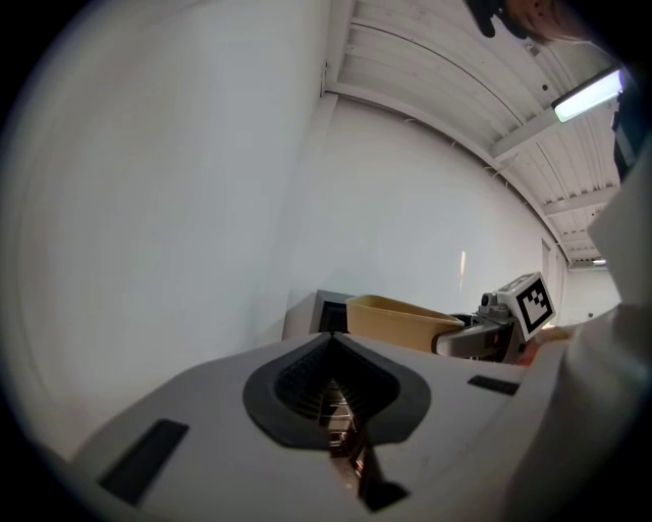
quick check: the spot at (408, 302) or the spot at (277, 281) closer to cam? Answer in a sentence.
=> The spot at (277, 281) sits closer.
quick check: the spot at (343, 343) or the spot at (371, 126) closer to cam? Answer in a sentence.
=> The spot at (343, 343) sits closer.
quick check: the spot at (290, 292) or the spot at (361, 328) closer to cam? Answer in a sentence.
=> The spot at (361, 328) sits closer.
